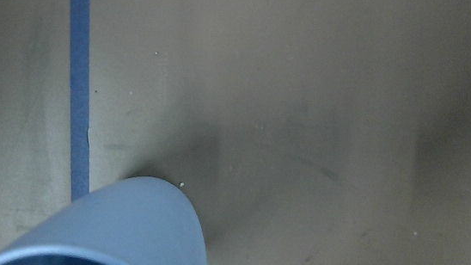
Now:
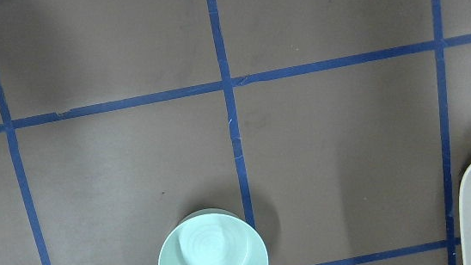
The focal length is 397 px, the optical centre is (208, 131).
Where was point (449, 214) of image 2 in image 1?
out of view
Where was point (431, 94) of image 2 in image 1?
out of view
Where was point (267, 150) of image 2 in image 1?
out of view
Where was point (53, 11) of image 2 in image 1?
out of view
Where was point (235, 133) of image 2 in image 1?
out of view
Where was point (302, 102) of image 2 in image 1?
out of view
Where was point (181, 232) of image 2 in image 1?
out of view
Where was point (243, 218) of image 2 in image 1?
out of view
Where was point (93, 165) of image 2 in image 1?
out of view
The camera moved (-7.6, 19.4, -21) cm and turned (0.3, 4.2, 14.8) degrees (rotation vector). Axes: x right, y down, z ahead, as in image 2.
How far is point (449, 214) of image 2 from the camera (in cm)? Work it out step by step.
Same point in image 1: out of view, so can't triangulate
Depth: about 47.7 cm
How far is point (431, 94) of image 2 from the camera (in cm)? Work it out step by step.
Same point in image 1: out of view, so can't triangulate
Depth: about 44.7 cm
